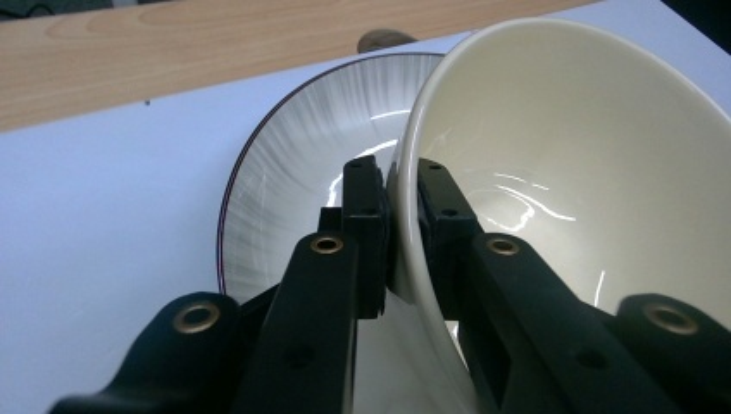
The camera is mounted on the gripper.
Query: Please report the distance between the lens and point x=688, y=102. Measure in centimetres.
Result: 10.4 cm
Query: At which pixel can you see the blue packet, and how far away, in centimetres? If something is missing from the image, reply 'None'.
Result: None
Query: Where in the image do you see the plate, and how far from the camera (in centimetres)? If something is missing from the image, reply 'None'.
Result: x=293, y=163, 15.0 cm
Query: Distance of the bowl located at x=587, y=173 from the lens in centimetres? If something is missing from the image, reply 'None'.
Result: 13.1 cm
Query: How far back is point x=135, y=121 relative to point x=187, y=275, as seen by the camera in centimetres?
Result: 2.8 cm
